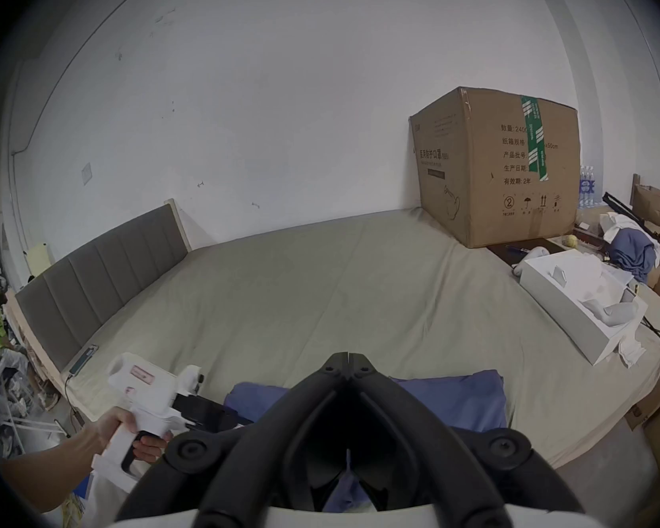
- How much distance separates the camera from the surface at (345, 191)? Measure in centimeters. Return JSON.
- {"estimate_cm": 118.9}
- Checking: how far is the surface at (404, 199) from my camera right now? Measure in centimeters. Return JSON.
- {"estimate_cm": 117.8}
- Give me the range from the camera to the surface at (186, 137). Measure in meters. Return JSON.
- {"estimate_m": 1.084}
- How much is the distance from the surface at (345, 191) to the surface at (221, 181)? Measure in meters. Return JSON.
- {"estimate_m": 0.746}
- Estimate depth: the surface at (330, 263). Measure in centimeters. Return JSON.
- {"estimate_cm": 72.9}
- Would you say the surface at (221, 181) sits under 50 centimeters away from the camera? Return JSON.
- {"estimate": false}
